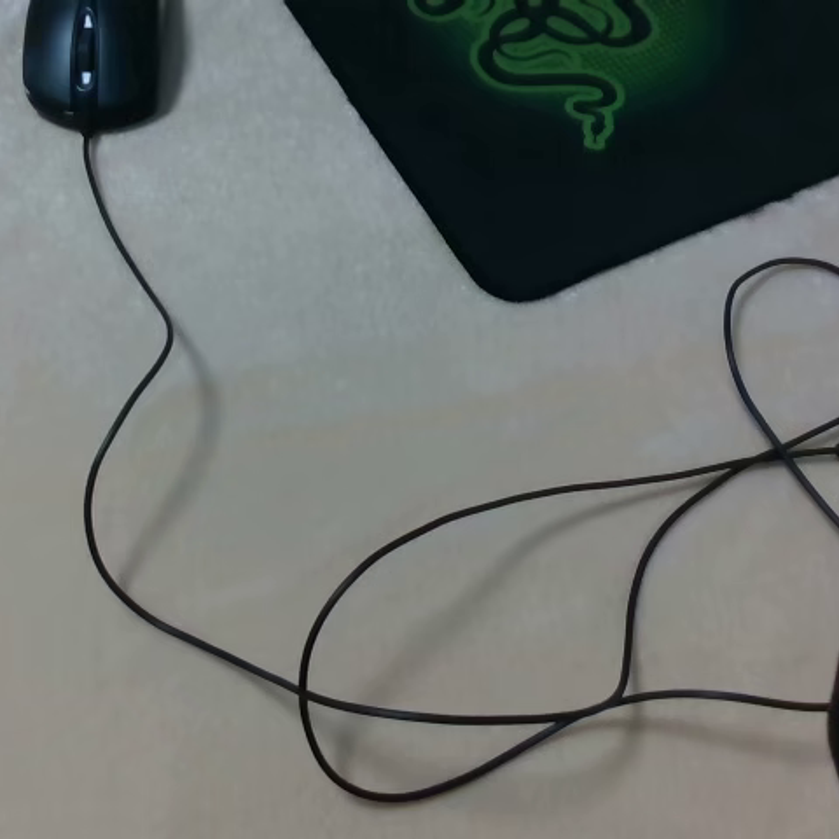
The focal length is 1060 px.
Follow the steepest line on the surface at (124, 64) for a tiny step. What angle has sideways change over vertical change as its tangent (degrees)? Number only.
56
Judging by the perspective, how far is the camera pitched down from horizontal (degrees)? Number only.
59
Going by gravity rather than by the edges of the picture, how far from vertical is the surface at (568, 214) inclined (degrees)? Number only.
89
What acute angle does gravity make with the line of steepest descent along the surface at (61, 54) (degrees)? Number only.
60
